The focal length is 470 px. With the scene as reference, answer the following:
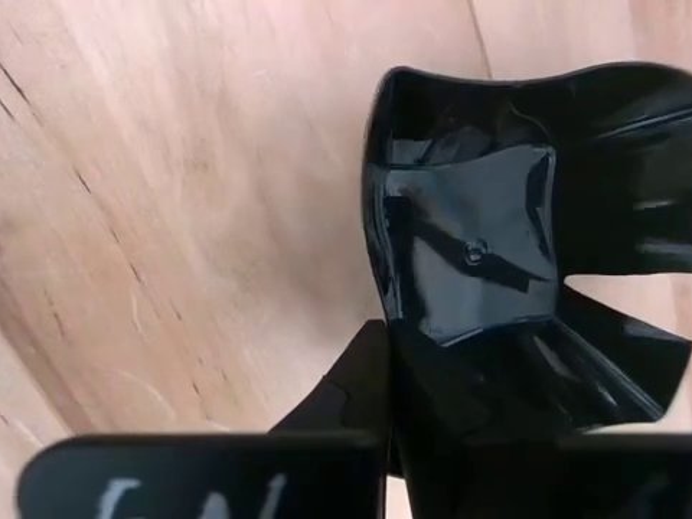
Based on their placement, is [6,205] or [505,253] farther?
[505,253]

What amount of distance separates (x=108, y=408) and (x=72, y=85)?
0.07 metres

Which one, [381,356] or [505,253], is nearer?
[381,356]

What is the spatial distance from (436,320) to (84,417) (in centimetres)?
9.0

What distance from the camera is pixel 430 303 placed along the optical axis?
0.12 meters

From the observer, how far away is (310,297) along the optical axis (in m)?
0.12

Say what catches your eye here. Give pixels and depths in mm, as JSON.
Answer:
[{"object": "wavy-edged black dish", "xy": [534, 247], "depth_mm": 123}]

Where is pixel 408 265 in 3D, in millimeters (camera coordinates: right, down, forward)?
(16, 2, 118)

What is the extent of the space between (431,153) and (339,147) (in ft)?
0.07

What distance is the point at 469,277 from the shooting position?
12.2 centimetres

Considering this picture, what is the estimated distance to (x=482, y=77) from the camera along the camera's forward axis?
11.8cm

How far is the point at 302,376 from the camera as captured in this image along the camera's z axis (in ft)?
0.40

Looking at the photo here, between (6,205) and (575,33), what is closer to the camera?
(6,205)

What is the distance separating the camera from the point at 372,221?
114 millimetres

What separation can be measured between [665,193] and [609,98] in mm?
28

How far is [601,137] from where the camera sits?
11.1 cm

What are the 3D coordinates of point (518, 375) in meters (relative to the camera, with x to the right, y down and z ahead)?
(0.046, 0.031, 0.123)

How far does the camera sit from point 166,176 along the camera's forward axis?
4.10 inches
